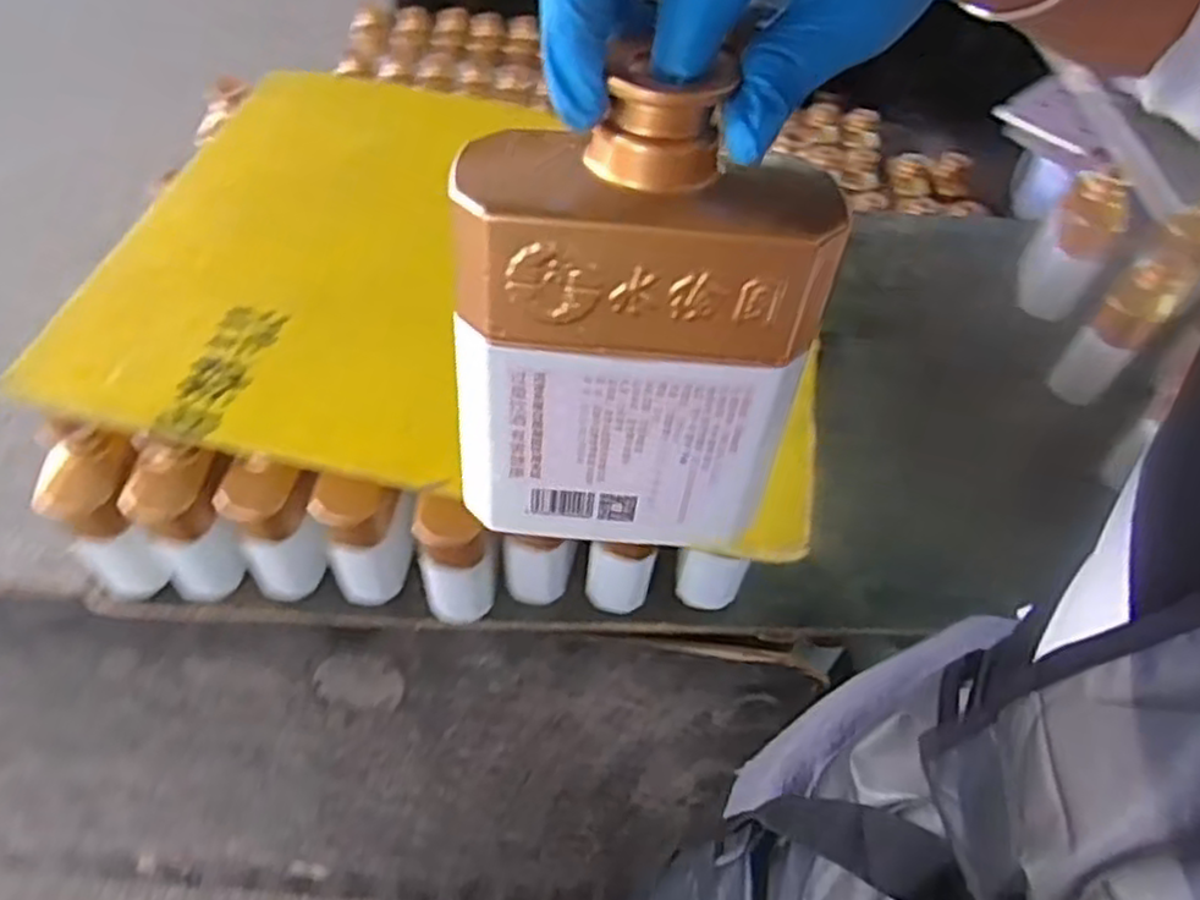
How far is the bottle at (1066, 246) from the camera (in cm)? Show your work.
Edge pixels: (1118, 176), (1026, 314)
True size ≈ 18.9 cm
Size in the image = √((1118 − 1026)² + (314 − 176)²) = 166 px
Focal length ≈ 850 px
Depth = focal length × true size ÷ size in the image = 850 × 18.9 ÷ 166 = 96.8 cm
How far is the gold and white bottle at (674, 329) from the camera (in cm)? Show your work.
Edge pixels: (629, 44), (629, 543)
True size ≈ 15.9 cm
Size in the image = 543 − 44 = 499 px
Depth = focal length × true size ÷ size in the image = 850 × 15.9 ÷ 499 = 27.1 cm
